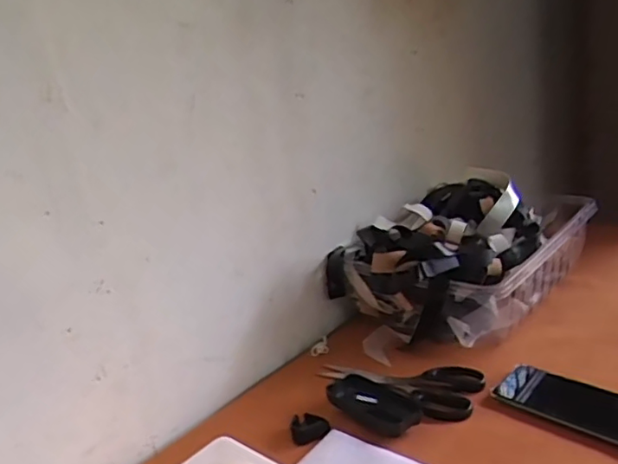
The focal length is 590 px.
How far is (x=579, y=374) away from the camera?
2.129 ft

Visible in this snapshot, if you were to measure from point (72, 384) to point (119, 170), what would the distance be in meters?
0.212

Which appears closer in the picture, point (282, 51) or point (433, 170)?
point (282, 51)

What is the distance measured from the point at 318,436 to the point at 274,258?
229 mm

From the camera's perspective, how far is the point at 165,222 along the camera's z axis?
0.614 metres

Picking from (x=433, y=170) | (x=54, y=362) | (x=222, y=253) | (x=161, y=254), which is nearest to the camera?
(x=54, y=362)

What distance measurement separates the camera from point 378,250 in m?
0.729

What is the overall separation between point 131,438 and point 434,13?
0.622m

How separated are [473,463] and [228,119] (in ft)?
1.447

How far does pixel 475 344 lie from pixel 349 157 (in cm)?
29.6

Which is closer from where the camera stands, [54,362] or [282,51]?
[54,362]

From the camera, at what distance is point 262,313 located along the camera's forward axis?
0.753m

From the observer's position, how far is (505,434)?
60.0 centimetres

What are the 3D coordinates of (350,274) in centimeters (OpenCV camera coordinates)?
(5.7, 5.9, 80.7)

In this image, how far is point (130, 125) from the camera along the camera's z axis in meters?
0.572

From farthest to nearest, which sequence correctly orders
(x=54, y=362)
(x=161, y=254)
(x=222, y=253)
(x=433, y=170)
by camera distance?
1. (x=433, y=170)
2. (x=222, y=253)
3. (x=161, y=254)
4. (x=54, y=362)

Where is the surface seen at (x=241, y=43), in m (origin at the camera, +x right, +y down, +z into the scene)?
(-0.075, -0.207, 0.644)

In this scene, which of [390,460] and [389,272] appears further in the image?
[389,272]

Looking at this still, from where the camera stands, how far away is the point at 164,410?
2.151 feet

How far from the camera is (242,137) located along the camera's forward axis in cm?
67.9

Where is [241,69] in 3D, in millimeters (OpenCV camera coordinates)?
(-75, -183, 659)

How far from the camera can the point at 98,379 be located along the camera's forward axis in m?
0.585

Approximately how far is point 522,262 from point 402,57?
1.059 ft
